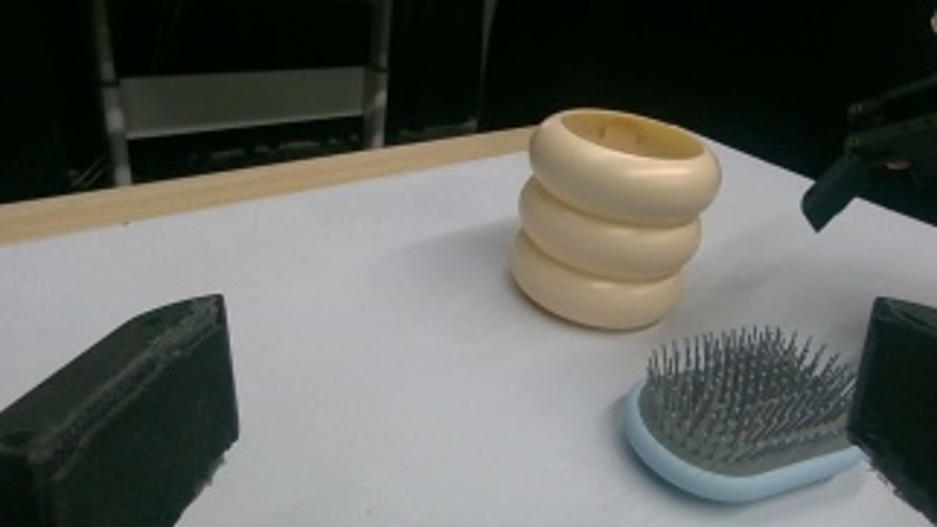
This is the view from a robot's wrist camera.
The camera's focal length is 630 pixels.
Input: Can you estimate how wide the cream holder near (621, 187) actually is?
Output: roughly 9.7 centimeters
